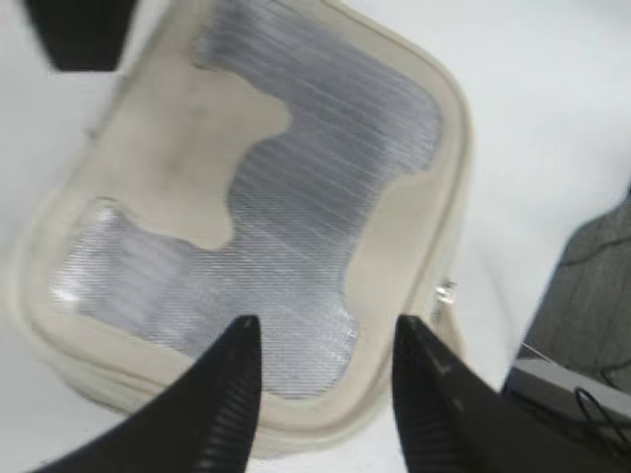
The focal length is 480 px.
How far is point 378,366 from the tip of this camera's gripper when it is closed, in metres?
0.096

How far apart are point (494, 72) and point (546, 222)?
0.417 ft

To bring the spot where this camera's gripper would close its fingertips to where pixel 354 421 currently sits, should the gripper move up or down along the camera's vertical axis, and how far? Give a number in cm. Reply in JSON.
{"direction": "down", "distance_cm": 5.2}

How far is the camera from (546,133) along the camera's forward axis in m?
0.383

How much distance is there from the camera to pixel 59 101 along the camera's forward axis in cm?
36.2

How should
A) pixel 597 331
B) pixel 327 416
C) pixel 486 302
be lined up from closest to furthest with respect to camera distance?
pixel 327 416 < pixel 486 302 < pixel 597 331

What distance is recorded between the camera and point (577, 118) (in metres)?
0.387

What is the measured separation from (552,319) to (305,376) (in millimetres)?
1206

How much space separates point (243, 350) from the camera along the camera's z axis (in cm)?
9.8

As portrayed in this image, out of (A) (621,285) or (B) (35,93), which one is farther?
(A) (621,285)

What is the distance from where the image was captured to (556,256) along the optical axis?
1.167 feet

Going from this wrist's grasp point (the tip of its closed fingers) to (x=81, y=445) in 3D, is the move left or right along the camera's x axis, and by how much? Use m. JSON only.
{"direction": "left", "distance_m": 0.152}

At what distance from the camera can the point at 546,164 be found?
37.6cm

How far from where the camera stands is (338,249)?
22.0 centimetres

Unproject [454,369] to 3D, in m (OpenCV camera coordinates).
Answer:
(0.026, 0.028, 0.091)

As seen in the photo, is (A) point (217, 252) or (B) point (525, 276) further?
(B) point (525, 276)

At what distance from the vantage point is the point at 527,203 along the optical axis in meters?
0.366

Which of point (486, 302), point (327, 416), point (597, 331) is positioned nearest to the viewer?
point (327, 416)

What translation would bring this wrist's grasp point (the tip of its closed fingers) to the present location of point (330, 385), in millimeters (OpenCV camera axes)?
(4, 38, 84)

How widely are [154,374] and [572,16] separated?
0.424m

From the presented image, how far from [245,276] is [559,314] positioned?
4.036ft

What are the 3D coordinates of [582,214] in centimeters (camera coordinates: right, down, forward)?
(20.0, -0.5, 36.7)

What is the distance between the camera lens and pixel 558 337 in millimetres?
1223

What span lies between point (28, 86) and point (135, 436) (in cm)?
37.1

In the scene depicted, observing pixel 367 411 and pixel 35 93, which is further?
pixel 35 93

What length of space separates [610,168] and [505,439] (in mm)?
375

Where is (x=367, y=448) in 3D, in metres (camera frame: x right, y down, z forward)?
(0.033, 0.148, 0.316)
